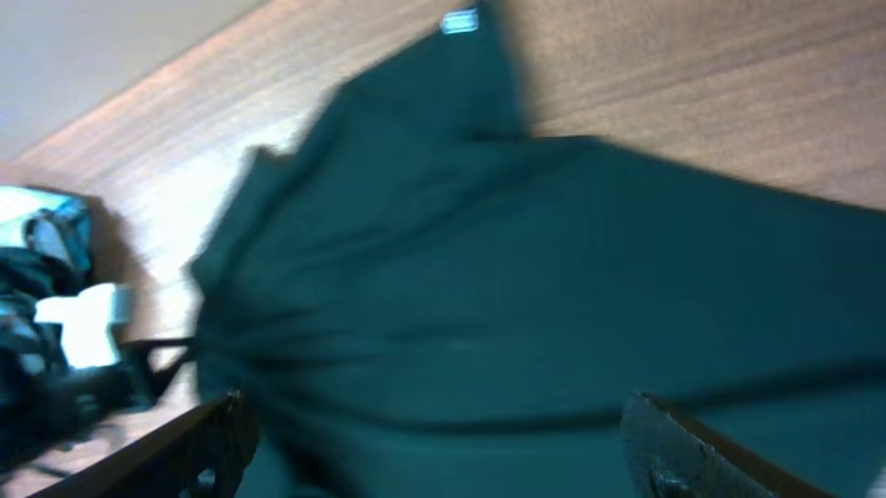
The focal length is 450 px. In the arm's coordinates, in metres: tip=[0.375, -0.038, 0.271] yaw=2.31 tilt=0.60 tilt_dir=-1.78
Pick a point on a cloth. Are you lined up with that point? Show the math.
Cloth: at (468, 275)
Going straight down, the gripper lands at: (574, 308)
Offset right in the picture: about -0.086 m
Offset up in the picture: about 0.024 m
Picture right, in the arm's axes = (cos(yaw), sin(yaw)) = (cos(2.31), sin(2.31)) = (-0.674, 0.739)
Picture up, in the arm's axes = (-sin(yaw), cos(yaw)) = (-0.739, -0.674)
Move = offset right * picture right + offset up * picture up = -0.086 * (-0.674, 0.739) + 0.024 * (-0.739, -0.674) = (0.040, -0.080) m
Target = tip + move = (0.375, -0.038) + (0.040, -0.080) = (0.415, -0.118) m
Distance to move = sqrt(0.040^2 + (-0.080)^2) = 0.089 m
Lined up (within 0.02 m)? 0.089 >= 0.02, so no
